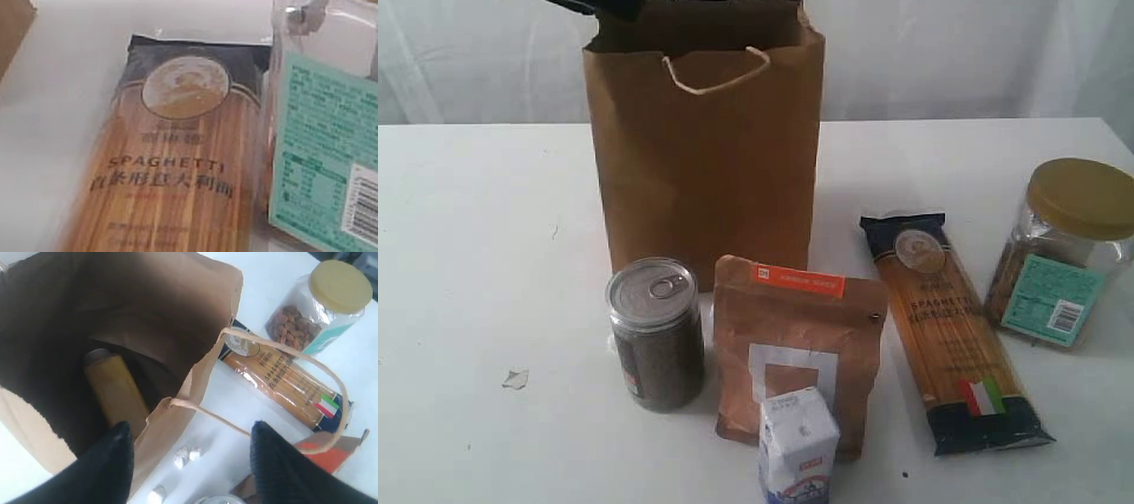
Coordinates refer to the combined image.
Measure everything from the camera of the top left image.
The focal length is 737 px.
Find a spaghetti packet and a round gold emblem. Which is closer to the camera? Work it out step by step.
Spaghetti packet: at (141, 248), depth ≈ 33.0 cm
Round gold emblem: at (185, 87), depth ≈ 43.4 cm
Depths: 33.0 < 43.4
Closer: spaghetti packet
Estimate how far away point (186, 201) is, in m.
0.354
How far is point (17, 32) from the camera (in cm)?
52.8
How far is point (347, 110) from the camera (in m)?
0.305
